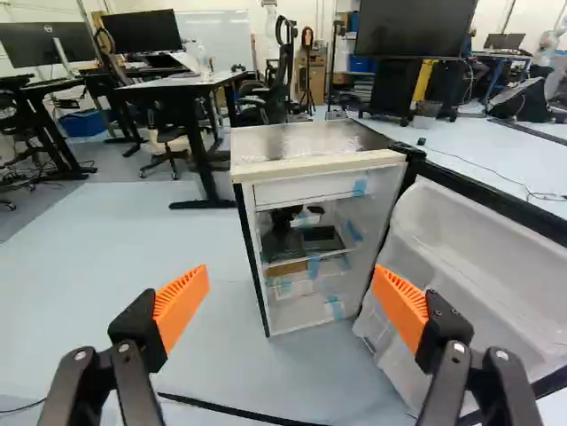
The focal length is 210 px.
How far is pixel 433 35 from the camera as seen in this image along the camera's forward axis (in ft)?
8.479

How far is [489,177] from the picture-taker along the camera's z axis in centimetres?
216.6

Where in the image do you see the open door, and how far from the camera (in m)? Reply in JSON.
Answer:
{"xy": [478, 274], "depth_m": 0.419}

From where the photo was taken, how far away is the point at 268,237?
850 millimetres

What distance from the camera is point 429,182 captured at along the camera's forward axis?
0.477 metres

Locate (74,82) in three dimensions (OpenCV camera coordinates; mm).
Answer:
(-1988, -1284, 1835)

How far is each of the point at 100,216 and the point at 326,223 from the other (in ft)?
6.129

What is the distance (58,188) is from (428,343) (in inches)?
127.32

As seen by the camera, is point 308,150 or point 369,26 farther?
point 369,26

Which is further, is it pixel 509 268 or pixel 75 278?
pixel 75 278

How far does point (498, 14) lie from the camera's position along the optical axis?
14.108 feet

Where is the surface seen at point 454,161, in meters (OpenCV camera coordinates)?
(1.909, -0.725, 2.464)

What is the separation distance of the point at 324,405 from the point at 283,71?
2.034 m

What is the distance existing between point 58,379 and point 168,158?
2.619 meters

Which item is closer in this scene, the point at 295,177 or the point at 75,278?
the point at 295,177

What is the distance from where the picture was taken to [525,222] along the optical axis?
337 mm

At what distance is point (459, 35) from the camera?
2.456 m

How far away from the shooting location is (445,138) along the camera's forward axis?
3.154m
